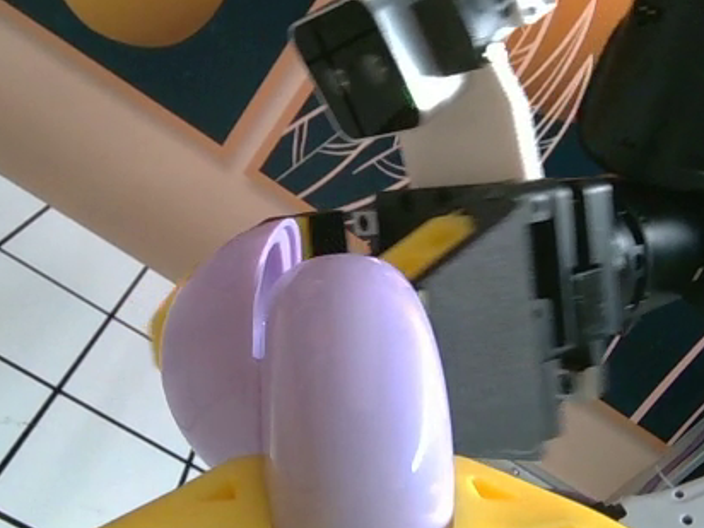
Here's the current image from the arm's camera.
The point at (574, 207) vs the lilac charging case at (351, 419): how much deeper into the scene is the first in centimetres? Roughly is fine. Answer: about 11 centimetres
Check which of the point at (487, 166) and the point at (248, 159) is farther from the camera. Answer: the point at (248, 159)
Based on this photo, what's the distance between the lilac charging case at (351, 419) and the point at (248, 159) in centimetres? Roughly is fine. Answer: about 60 centimetres
Is the point at (680, 327) in front of the point at (573, 17), as seen from the camera? Answer: nope
I want to know how far the point at (545, 311) is from the camera. Answer in centimetres. Roughly is fine. Answer: about 17 centimetres
Based on this photo, what's the distance between the point at (563, 376) and the point at (487, 166) in centimetres? Roughly is fine. Answer: about 6 centimetres
